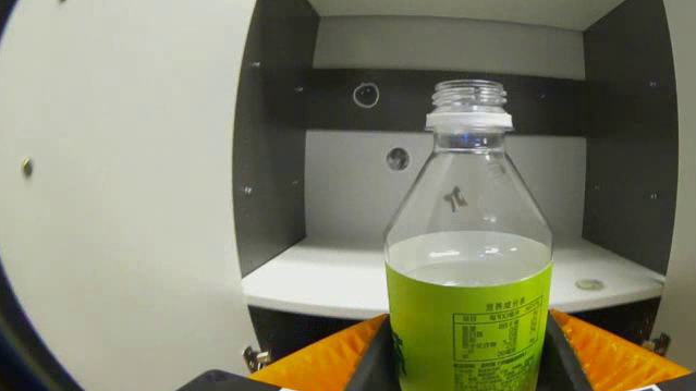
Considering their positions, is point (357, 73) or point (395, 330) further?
point (357, 73)

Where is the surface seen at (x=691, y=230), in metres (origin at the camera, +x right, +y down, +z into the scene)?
(0.328, 0.057, 0.219)

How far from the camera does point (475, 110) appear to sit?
102 mm

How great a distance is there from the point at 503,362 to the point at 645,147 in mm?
416

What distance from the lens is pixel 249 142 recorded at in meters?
0.407

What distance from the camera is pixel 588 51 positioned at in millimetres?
461

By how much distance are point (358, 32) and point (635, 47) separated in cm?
46.7

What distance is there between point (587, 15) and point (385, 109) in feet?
1.337

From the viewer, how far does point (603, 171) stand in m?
0.441

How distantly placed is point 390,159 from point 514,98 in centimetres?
24.8

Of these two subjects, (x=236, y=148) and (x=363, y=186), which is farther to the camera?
(x=363, y=186)

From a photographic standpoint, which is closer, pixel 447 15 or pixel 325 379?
pixel 325 379

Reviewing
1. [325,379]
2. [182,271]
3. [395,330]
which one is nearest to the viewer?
[325,379]

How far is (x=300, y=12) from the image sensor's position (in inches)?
19.09

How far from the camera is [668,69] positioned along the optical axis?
24.9cm

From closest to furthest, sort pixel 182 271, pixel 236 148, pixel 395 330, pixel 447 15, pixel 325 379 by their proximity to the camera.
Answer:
pixel 325 379, pixel 395 330, pixel 182 271, pixel 236 148, pixel 447 15

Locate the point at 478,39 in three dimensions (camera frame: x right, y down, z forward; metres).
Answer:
(0.217, -0.314, 0.526)

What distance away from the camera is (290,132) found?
0.536m

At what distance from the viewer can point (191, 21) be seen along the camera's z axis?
0.238 meters

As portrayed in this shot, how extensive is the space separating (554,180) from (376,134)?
328mm

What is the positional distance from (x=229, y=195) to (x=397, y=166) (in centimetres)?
31.8

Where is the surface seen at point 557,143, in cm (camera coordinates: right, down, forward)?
(35.9, -9.9, 51.7)

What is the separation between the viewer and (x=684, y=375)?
0.054 meters
